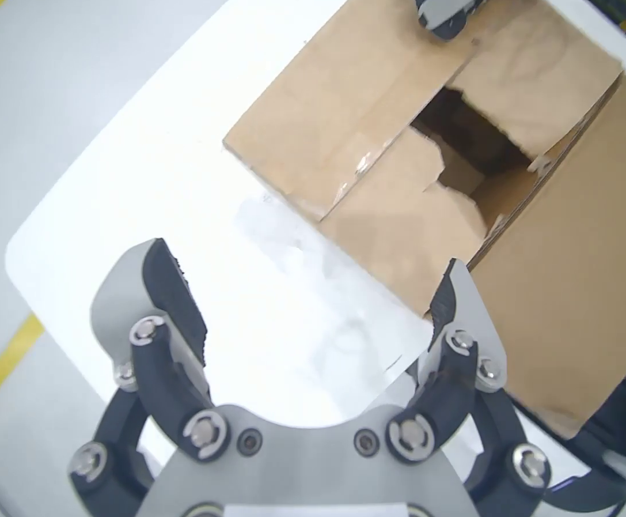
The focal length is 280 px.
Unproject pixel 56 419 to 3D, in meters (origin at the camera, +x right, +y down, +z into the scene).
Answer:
(-1.072, 0.674, 1.074)

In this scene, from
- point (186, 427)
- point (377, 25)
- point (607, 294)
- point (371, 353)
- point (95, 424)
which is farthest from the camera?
point (95, 424)

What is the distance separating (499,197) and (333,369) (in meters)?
0.300

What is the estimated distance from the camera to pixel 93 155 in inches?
16.81

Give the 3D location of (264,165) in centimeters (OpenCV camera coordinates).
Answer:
(-4.2, -8.2, 23.8)

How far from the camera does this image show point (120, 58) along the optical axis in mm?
1091

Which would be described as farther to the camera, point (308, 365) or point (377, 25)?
point (308, 365)

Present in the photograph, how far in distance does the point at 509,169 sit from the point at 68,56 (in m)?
1.758

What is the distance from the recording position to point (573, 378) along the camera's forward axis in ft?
0.605

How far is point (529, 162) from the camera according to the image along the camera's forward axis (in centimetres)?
26.7

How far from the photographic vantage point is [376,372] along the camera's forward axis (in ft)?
1.292

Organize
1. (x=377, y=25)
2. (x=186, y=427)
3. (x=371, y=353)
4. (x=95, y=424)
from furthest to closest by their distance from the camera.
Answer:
(x=95, y=424) → (x=371, y=353) → (x=377, y=25) → (x=186, y=427)

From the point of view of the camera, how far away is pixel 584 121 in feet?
0.747

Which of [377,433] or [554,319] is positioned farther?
[554,319]

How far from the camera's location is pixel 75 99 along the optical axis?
110.0cm

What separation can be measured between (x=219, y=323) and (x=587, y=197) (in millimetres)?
439

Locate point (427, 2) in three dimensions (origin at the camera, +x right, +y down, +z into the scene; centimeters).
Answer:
(9.2, -20.6, 20.3)

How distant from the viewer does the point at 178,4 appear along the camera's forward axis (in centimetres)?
108.2

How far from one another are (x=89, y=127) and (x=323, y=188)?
138.2 centimetres

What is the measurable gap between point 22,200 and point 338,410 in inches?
61.57

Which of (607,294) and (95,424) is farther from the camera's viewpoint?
(95,424)

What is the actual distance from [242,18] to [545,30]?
0.419m

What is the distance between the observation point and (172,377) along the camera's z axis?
0.235ft
